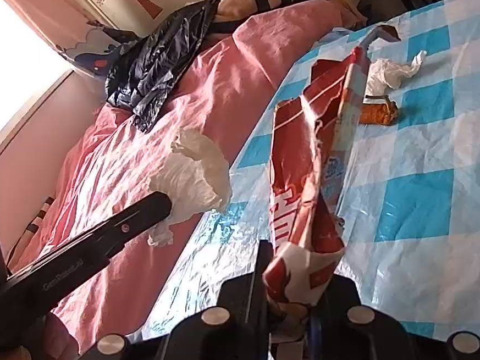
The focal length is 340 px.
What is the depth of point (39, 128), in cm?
129.1
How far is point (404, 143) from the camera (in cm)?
27.1
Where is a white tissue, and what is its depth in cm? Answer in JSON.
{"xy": [194, 175], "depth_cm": 22.5}
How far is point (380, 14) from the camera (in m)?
1.067
